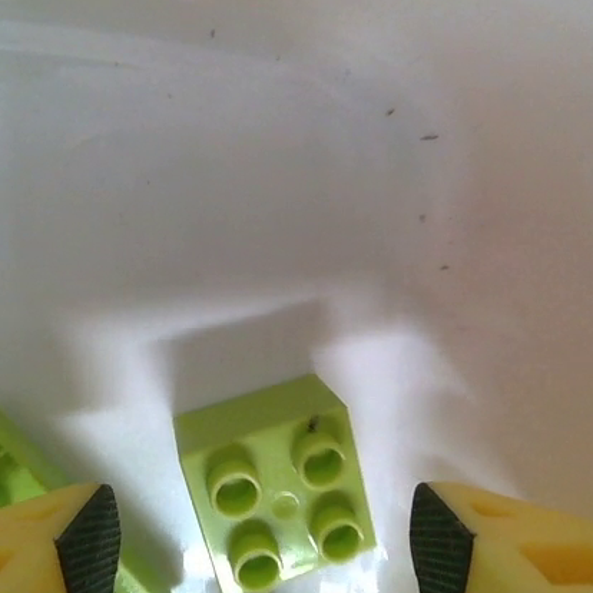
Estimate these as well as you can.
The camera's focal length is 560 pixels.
If we only count the gripper's forward direction, how far is the light green lego seen at (270, 463) from the fingertips, in inches? Number only.
0.3
what's the in-plane offset to the light green lego seen at (270, 463) from the tool tip's line
[inches] Number only. Use signs: + is right and up.
0.0, 0.1
